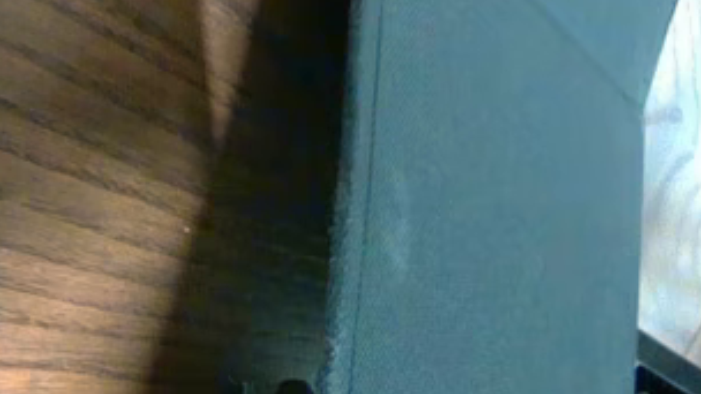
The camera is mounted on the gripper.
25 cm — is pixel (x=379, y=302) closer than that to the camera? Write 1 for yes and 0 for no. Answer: 1
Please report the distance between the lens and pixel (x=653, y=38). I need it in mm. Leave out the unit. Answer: 257
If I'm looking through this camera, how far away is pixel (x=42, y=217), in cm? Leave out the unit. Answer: 10.4
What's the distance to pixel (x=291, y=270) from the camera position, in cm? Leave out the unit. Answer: 16.4
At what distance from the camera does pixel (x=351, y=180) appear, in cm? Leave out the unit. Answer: 12.6
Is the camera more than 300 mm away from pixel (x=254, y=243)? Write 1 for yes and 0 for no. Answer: 0
